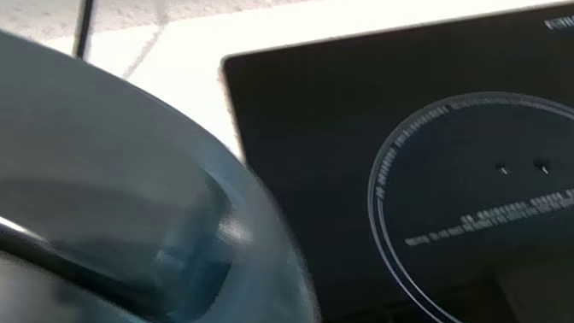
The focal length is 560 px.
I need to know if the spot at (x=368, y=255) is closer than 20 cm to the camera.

No

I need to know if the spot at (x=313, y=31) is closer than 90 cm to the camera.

Yes

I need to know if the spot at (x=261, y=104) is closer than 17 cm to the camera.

No

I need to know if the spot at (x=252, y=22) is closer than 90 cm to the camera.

Yes

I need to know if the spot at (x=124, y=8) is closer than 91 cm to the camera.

Yes

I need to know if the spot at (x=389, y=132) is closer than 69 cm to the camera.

Yes

